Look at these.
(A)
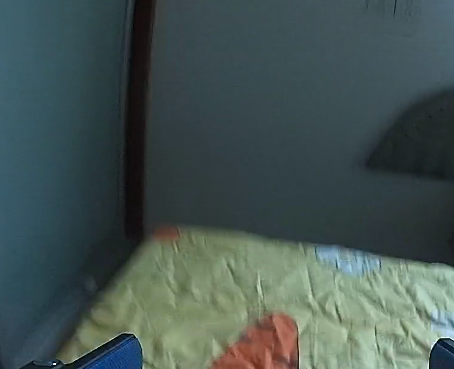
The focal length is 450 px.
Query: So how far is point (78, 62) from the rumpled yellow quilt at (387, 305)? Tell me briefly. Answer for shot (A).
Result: ~0.94 metres
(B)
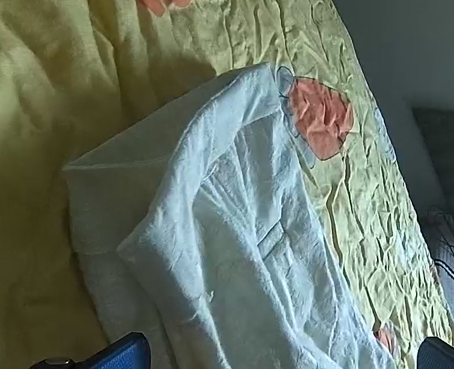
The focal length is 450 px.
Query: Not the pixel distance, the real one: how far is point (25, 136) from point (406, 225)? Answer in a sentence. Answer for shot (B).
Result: It's about 0.68 metres.
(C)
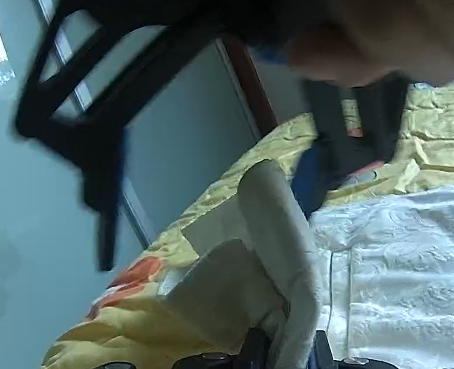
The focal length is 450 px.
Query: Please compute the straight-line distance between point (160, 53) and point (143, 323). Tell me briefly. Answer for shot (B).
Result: Just about 0.16 metres.
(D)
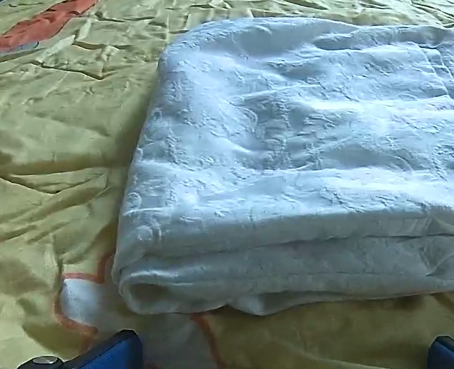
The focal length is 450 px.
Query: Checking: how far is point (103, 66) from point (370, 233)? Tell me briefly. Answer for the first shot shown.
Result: 1.00 metres
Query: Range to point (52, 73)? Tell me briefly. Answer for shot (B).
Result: Close to 0.19 metres.
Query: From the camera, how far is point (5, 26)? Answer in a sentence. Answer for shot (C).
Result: It's roughly 0.76 metres from the lens.
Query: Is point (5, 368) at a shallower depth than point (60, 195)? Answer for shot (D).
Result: yes
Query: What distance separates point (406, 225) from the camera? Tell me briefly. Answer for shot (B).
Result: About 0.72 metres.
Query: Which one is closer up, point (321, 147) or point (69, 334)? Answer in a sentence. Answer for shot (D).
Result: Point (69, 334) sits closer.
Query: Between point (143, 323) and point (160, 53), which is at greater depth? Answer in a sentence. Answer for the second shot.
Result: I think point (160, 53).
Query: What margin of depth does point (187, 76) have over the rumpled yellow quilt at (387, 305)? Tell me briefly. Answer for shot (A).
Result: 0.90 metres farther.
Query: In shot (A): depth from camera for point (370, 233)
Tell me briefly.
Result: Approximately 1.45 metres.
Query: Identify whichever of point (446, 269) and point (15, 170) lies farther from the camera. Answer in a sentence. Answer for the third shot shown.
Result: Point (15, 170) is further.
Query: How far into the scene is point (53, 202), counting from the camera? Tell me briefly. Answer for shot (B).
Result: Estimated at 0.17 metres.
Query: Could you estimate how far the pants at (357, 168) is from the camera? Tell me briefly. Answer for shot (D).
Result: Looks like 0.18 metres.
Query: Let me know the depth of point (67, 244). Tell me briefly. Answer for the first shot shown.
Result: 1.16 metres.
